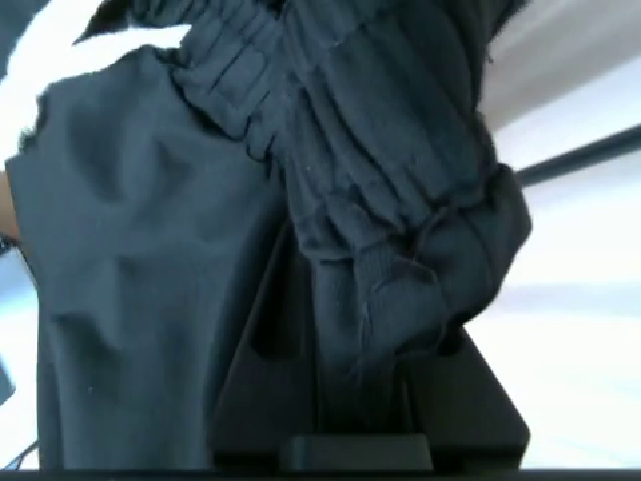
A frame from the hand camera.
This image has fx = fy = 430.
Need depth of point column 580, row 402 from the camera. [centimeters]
Somewhere near 99.0 cm.

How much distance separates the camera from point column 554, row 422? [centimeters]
About 113.3 cm.

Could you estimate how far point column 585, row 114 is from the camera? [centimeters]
The camera is 59.4 cm from point column 585, row 114.

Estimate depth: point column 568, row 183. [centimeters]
Roughly 71.8 cm from the viewpoint.

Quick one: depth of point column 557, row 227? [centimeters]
Looks like 75.1 cm.

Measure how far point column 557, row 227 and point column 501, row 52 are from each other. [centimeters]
The distance is about 31.0 cm.

